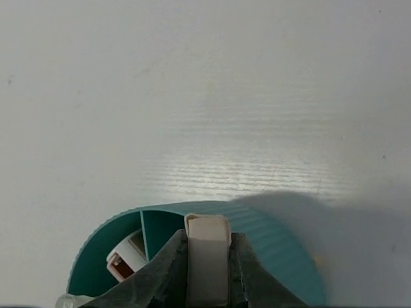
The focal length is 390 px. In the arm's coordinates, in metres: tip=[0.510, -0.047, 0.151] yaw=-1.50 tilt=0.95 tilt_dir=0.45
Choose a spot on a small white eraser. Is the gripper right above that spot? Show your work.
Small white eraser: at (207, 253)
Spot straight below the gripper: (308, 216)
Error right in the picture ≈ 0.010 m (as if seen from straight overhead; perspective puts the point's pixel left of the landing spot)
Error up in the picture ≈ -0.001 m
Picture right, in the arm's axes = (cos(yaw), sin(yaw)) = (cos(-1.50), sin(-1.50)) = (0.071, -0.997)
Picture up, in the arm's axes = (-sin(yaw), cos(yaw)) = (0.997, 0.071)
Move = error right × picture right + error up × picture up = 0.010 × (0.071, -0.997) + (-0.001) × (0.997, 0.071) = (0.000, -0.010) m
Target = tip + move = (0.510, -0.047) + (0.000, -0.010) = (0.510, -0.057) m
Length of the move = √(0.000² + (-0.010)²) = 0.010 m
Lined up (within 0.02 m)? 0.010 < 0.02, so yes
